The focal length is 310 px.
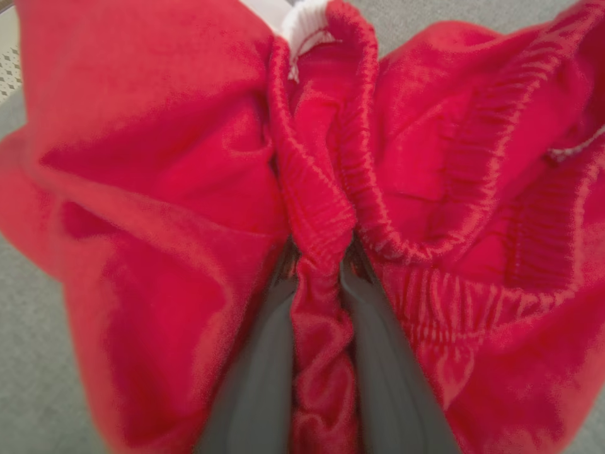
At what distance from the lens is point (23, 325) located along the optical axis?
0.113 meters

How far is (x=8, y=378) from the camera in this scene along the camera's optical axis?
110mm

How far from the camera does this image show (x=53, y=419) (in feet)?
0.343

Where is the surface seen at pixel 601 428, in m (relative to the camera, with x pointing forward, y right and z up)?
(0.092, 0.100, -0.068)

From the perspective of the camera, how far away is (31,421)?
0.106 meters

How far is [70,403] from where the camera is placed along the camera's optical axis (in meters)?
0.105

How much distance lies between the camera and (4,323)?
0.114m

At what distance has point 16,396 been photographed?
4.25 inches

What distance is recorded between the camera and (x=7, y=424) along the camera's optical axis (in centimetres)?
10.7

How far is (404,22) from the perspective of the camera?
0.422 feet

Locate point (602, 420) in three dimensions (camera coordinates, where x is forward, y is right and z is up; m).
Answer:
(0.092, 0.101, -0.066)

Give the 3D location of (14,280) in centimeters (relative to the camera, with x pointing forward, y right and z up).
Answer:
(11.7, -10.4, -1.9)
